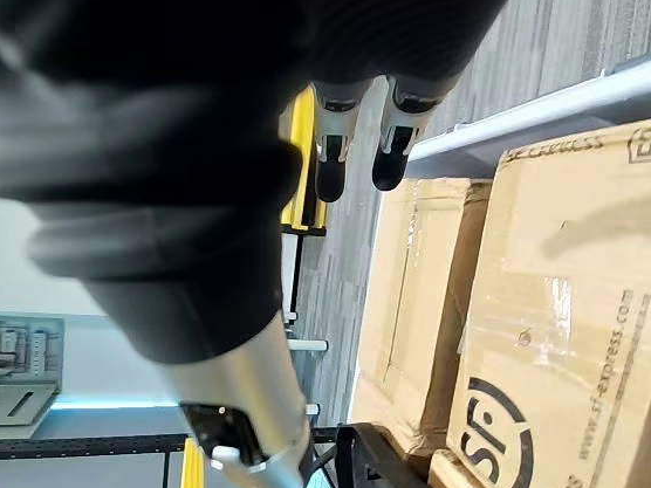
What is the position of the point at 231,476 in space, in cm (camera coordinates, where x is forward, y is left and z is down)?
(9.4, 2.6, 6.4)

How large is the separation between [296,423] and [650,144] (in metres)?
0.218

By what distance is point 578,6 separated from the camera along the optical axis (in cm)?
71.7

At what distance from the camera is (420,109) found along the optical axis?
120 millimetres

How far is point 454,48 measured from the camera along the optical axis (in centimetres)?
7.6

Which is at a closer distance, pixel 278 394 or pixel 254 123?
pixel 254 123

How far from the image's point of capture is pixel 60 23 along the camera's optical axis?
38mm

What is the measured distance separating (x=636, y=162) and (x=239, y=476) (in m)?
0.234

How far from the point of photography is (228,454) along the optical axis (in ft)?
0.283

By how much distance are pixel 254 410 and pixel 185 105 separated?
0.238ft

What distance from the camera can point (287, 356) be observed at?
0.090m

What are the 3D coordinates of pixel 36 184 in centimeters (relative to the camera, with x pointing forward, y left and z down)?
(4.8, 4.1, -0.8)

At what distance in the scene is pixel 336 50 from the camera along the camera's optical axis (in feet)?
0.221

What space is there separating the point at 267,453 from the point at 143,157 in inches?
3.08

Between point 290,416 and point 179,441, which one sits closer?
point 290,416

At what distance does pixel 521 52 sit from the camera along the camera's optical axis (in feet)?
2.726

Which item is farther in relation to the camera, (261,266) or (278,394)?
(278,394)
